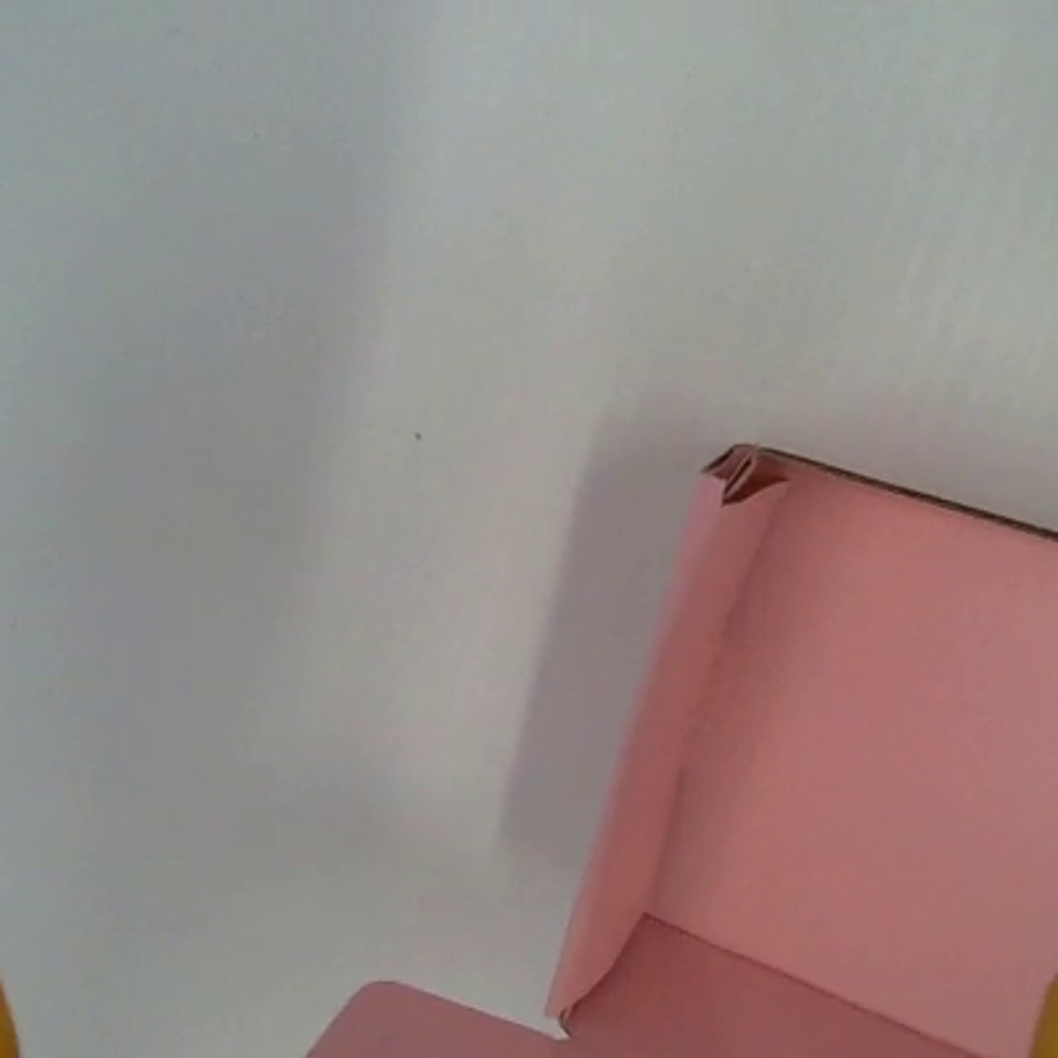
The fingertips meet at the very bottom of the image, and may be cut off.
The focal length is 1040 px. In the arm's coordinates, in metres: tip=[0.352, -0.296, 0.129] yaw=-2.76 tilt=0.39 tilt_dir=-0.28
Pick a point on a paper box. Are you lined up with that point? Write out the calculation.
Paper box: pixel (956, 755)
Going straight down, the gripper lands at: (720, 691)
Gap right in the picture ≈ 0.042 m
Gap up in the picture ≈ -0.008 m
Picture right, in the arm's axes = (cos(yaw), sin(yaw)) = (cos(-2.76), sin(-2.76)) = (-0.928, -0.372)
Picture up, in the arm's axes = (-sin(yaw), cos(yaw)) = (0.372, -0.928)
Move = gap right × picture right + gap up × picture up = 0.042 × (-0.928, -0.372) + (-0.008) × (0.372, -0.928) = (-0.042, -0.008) m
Target = tip + move = (0.352, -0.296) + (-0.042, -0.008) = (0.310, -0.304) m
Length of the move = √((-0.042)² + (-0.008)²) = 0.043 m
Lined up (within 0.02 m)? 0.043 ≥ 0.02, so no
